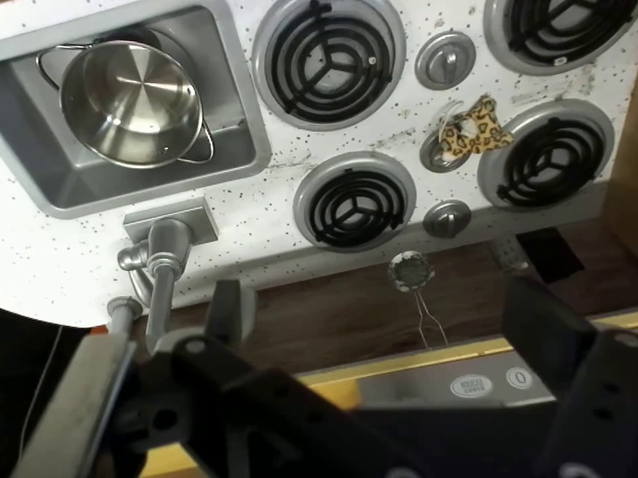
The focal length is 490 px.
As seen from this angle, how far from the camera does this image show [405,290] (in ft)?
1.86

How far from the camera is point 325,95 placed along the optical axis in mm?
445

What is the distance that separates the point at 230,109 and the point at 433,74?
0.19 m

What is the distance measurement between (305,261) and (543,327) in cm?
45.7

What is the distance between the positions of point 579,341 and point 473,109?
39.5 centimetres

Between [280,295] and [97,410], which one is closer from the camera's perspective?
[97,410]

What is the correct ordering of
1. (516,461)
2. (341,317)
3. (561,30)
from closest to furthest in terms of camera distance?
(516,461) < (561,30) < (341,317)

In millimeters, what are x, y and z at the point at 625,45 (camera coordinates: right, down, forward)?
(273, -173, 453)

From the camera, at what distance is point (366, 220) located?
542 mm

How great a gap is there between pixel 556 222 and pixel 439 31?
28.3cm

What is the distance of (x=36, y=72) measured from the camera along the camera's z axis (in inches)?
17.68

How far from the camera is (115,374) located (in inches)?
3.91

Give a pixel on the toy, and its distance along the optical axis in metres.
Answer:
[476, 130], 0.490 metres

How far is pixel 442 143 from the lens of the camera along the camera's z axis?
1.626 ft

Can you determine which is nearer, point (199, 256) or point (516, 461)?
point (516, 461)

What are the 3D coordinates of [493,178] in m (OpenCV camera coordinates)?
(0.183, -0.064, 0.527)

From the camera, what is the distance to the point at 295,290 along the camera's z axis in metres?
0.60

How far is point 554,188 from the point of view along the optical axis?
0.53 metres
